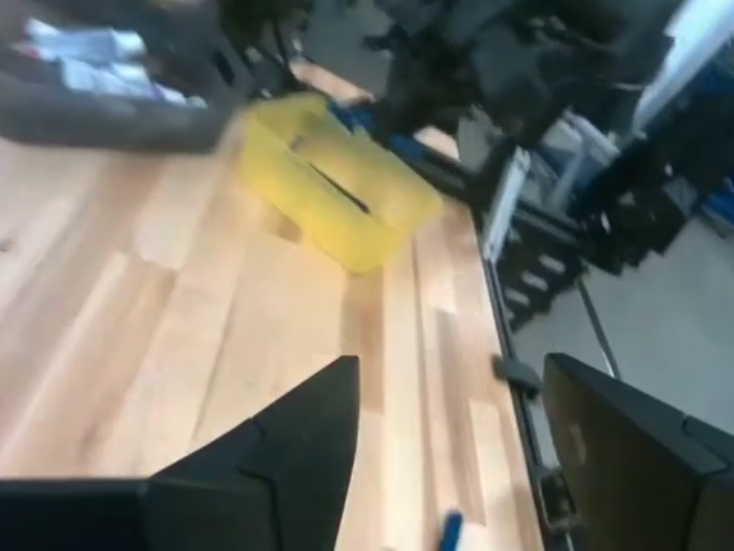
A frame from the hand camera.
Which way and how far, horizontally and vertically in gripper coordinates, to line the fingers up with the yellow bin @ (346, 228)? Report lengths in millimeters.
74 millimeters to the left, 58 millimeters down.
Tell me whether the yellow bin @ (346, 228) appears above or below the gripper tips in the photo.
Above.
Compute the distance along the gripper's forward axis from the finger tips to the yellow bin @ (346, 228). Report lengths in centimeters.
~35.5 centimeters.
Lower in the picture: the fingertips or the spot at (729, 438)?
The spot at (729, 438).
